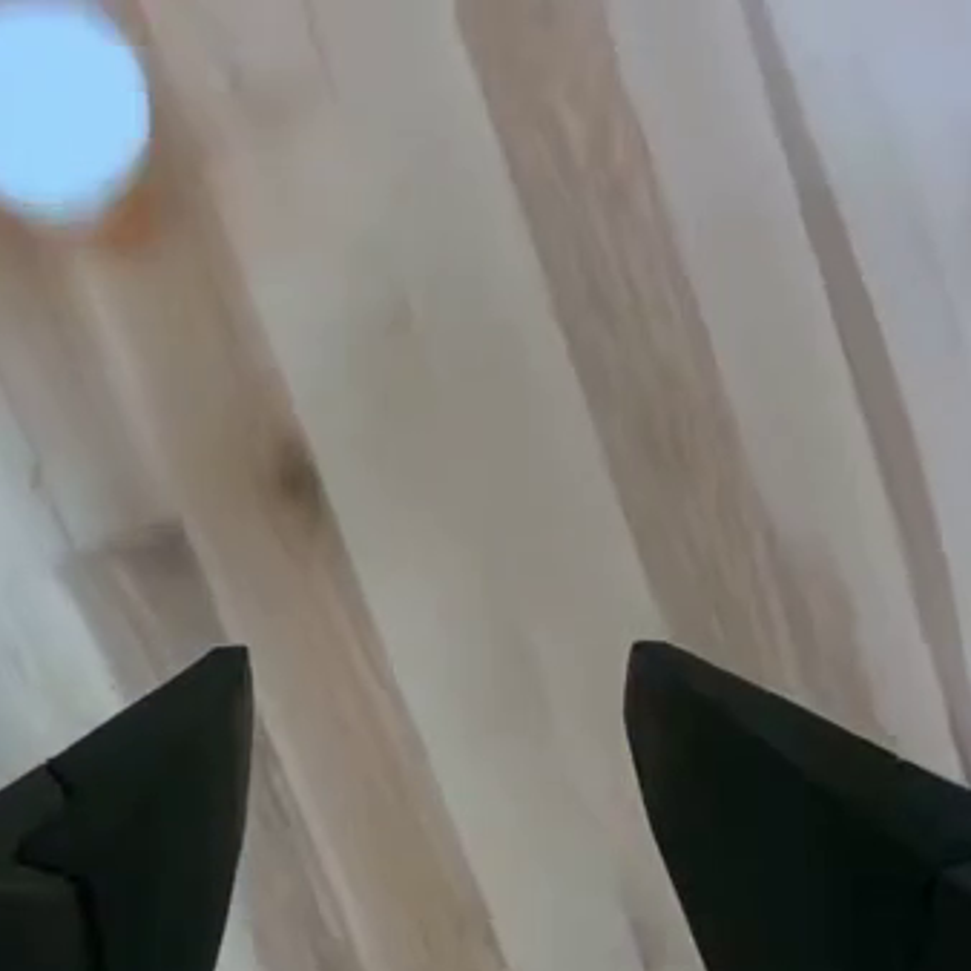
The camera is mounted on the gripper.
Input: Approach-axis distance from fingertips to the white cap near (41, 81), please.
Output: 13 centimeters more.
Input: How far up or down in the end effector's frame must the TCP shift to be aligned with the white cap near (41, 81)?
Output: The gripper should go 8 centimeters up.
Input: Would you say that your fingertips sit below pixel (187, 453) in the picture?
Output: Yes.
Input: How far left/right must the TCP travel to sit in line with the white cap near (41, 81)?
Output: Should be 8 centimeters left.
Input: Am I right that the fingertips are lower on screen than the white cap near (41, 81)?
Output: Yes.
